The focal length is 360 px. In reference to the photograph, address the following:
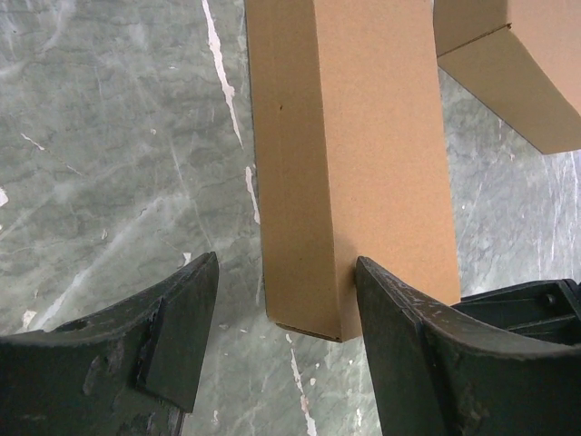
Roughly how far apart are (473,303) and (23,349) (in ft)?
0.750

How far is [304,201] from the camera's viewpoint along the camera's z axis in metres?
0.155

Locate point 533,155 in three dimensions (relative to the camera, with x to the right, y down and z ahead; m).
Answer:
(0.296, -0.079, 0.428)

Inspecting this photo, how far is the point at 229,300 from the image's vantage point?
17.1 centimetres

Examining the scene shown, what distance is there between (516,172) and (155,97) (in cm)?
39.2

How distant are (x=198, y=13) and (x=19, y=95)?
0.090 meters

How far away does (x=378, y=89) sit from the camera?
165mm

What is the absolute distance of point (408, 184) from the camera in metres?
0.174

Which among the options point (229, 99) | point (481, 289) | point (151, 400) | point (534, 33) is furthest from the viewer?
point (481, 289)

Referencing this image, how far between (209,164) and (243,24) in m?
0.081

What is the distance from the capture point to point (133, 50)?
0.500 ft

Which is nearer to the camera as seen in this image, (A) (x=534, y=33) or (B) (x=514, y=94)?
(A) (x=534, y=33)

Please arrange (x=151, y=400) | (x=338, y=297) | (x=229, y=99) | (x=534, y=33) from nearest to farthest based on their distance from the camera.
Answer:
1. (x=151, y=400)
2. (x=338, y=297)
3. (x=229, y=99)
4. (x=534, y=33)

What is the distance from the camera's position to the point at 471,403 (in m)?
0.061

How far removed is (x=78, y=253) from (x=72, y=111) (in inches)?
2.18

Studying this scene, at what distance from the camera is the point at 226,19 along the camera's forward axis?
0.596 feet

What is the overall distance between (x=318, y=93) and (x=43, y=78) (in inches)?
4.14

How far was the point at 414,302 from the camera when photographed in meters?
0.099

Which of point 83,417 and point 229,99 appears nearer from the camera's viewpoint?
point 83,417

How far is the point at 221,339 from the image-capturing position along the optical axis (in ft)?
0.548

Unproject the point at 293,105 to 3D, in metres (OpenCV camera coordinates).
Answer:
(0.002, -0.051, 0.158)

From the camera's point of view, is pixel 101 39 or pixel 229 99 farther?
pixel 229 99

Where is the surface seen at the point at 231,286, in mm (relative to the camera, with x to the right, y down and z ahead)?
(-28, 32, 173)
